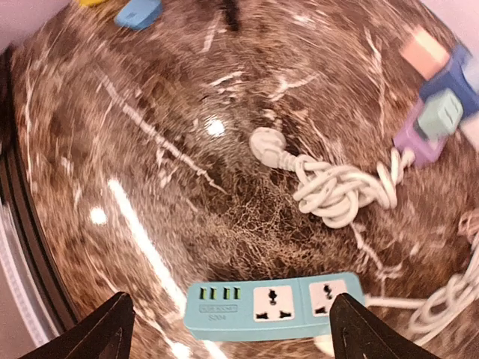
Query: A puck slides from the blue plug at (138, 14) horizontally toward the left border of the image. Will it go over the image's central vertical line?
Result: no
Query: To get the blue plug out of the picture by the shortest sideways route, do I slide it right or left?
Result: left
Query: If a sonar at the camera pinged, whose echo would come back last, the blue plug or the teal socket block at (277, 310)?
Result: the blue plug
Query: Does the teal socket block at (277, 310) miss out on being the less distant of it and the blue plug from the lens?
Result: no
